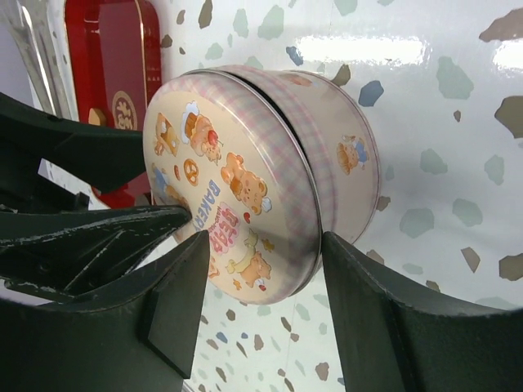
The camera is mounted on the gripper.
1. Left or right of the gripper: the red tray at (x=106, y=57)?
left
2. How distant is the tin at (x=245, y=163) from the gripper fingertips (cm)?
3.6
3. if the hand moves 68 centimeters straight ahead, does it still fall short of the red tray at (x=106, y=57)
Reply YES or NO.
NO
